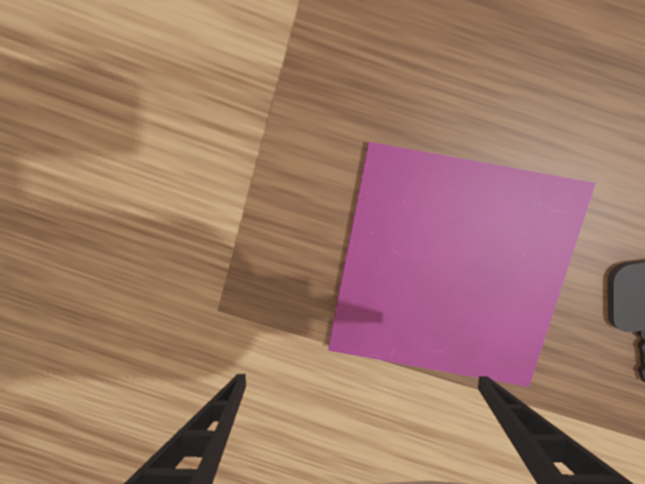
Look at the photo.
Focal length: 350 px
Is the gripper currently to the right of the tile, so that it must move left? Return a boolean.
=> false
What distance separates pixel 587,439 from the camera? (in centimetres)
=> roughly 15.5 cm
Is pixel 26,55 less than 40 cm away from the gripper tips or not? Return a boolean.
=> true
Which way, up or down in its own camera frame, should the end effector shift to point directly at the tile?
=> up
